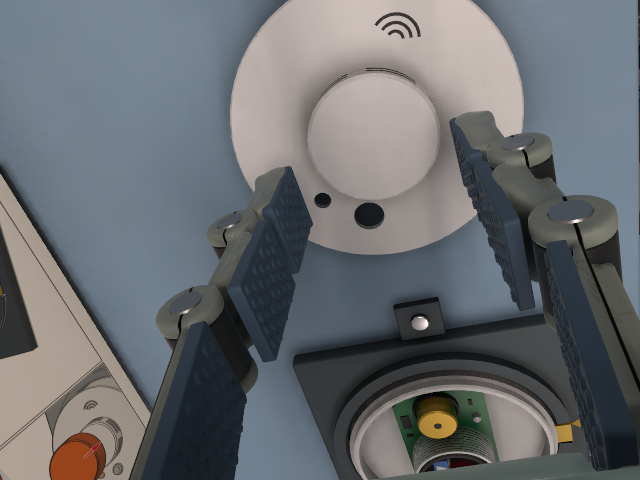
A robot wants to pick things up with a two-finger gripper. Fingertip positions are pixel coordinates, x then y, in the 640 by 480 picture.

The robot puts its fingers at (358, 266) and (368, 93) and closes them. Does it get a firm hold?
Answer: No

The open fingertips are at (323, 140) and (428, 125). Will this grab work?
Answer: No

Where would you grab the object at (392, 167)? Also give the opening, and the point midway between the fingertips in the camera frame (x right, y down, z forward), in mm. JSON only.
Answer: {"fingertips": [[285, 136], [467, 129]], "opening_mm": 74, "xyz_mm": [22, -44, 219]}

